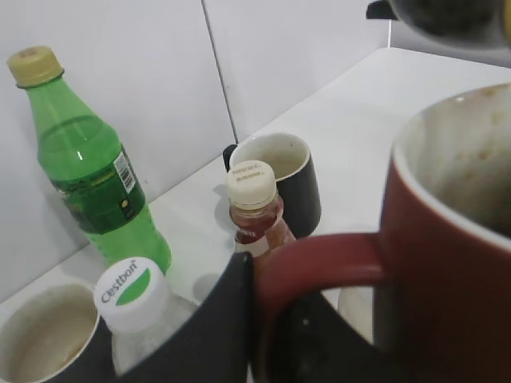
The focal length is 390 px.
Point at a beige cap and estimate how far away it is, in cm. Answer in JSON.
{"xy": [252, 184], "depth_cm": 24.6}
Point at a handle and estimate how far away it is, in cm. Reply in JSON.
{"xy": [319, 258], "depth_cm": 8.3}
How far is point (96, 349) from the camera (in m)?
0.261
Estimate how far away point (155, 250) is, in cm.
37.4
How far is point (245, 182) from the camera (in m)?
0.248
